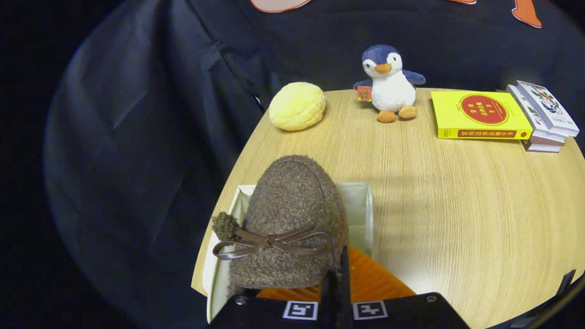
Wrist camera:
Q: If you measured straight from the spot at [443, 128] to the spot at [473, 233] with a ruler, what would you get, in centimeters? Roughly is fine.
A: 28 centimeters
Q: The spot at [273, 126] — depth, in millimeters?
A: 669 millimeters
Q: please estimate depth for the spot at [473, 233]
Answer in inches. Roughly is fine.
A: 9 inches
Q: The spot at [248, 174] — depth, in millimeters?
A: 580 millimeters
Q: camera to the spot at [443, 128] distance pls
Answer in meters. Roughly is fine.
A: 0.36 meters
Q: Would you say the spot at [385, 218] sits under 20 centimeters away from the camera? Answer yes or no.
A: no
